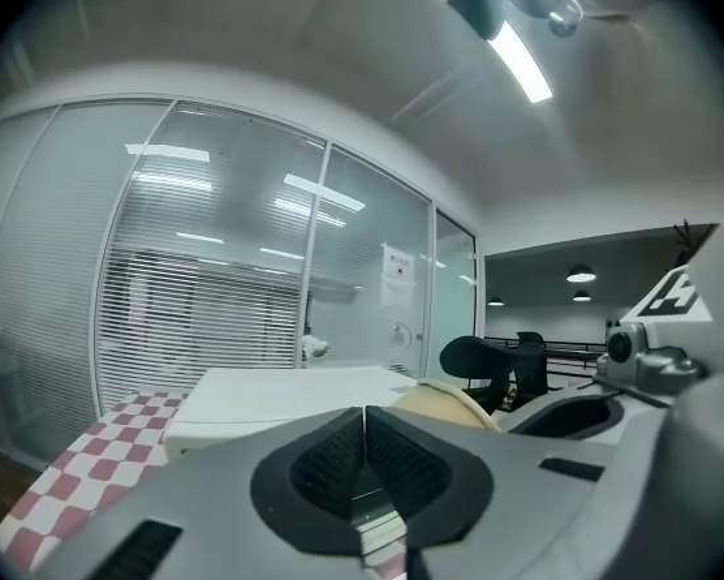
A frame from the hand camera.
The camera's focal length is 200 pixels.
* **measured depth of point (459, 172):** 2.17 metres
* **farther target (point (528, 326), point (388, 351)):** point (528, 326)
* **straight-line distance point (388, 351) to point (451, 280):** 1.03 metres
